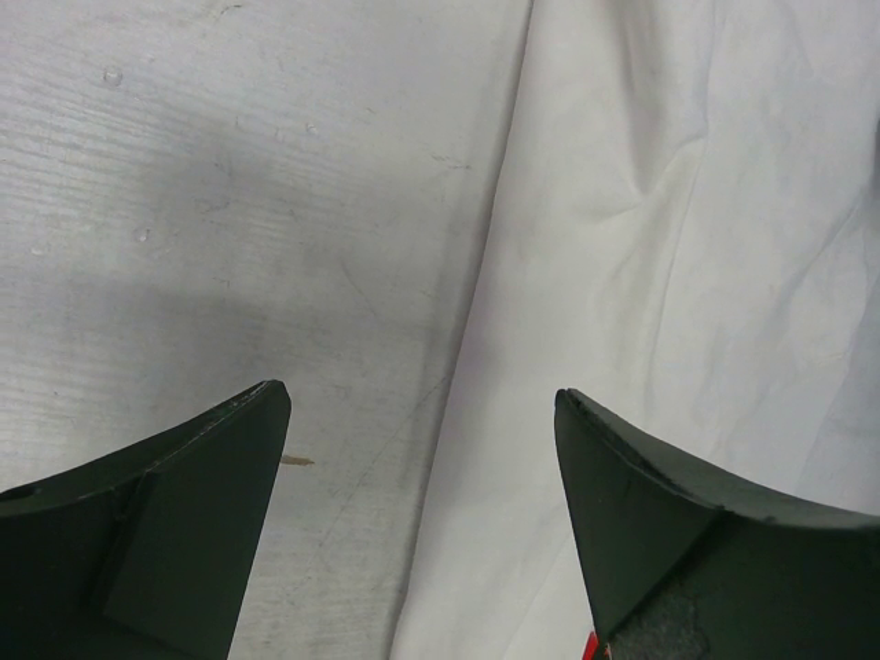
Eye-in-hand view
**Question:** Does the white cloth at (682, 261) lie left or right of the jaws?
**Answer:** right

**Question:** Distance the end effector must still advance to draw even with the white cloth at (682, 261) (millimeters)? Roughly is fine.
**Answer:** about 108 millimeters

